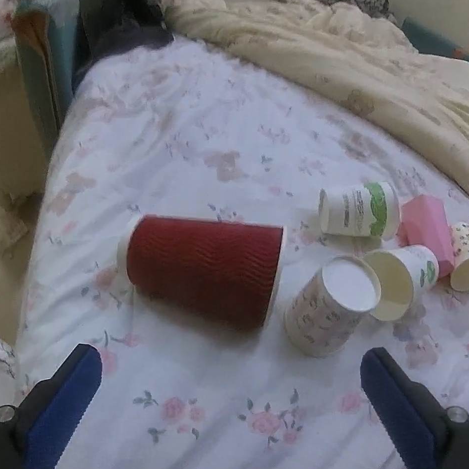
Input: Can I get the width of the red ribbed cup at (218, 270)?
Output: around 7.4cm
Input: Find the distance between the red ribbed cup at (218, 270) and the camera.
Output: around 22.1cm
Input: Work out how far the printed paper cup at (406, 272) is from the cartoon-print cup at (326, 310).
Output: around 9.3cm
